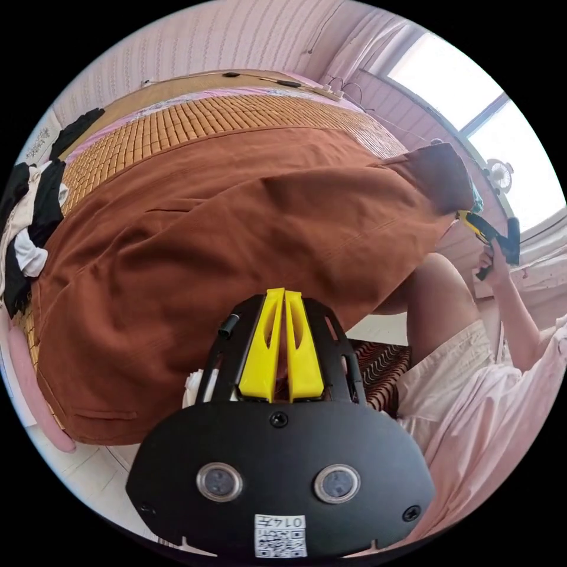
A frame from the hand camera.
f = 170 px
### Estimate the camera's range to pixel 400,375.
Roughly 28.6 cm

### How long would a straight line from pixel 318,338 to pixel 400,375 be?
Roughly 35.0 cm

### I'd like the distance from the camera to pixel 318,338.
Roughly 8.4 cm

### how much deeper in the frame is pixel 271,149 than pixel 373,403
Roughly 6.1 cm

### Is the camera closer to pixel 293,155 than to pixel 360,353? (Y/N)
Y

